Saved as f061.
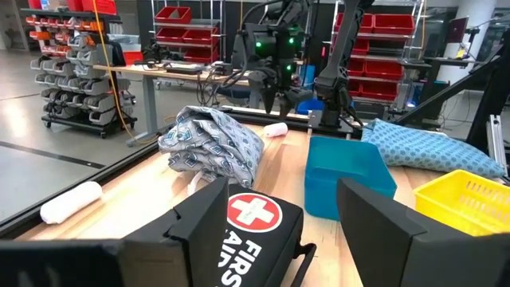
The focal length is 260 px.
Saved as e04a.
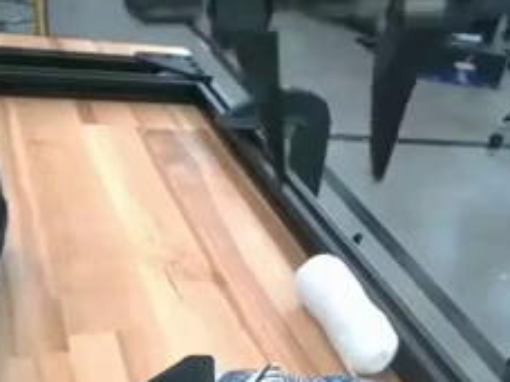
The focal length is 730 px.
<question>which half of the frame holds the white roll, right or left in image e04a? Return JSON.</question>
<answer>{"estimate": "right"}</answer>
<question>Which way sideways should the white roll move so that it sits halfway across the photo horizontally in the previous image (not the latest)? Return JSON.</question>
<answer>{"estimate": "right"}</answer>
